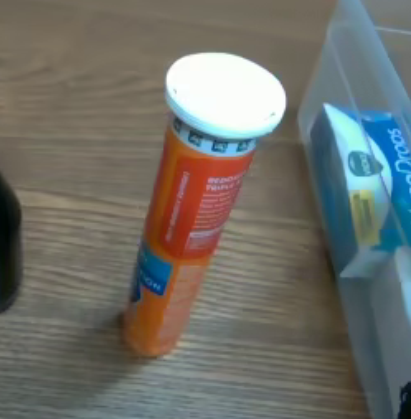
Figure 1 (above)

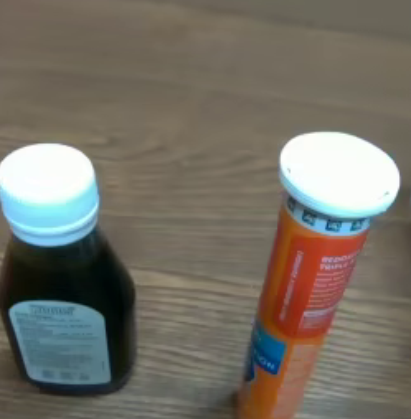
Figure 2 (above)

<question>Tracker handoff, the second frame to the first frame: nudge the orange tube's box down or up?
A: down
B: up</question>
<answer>B</answer>
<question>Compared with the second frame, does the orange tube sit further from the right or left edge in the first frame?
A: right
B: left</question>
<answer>A</answer>
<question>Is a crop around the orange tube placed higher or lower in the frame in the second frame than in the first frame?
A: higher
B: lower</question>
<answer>B</answer>
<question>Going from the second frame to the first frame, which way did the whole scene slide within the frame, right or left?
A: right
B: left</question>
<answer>B</answer>
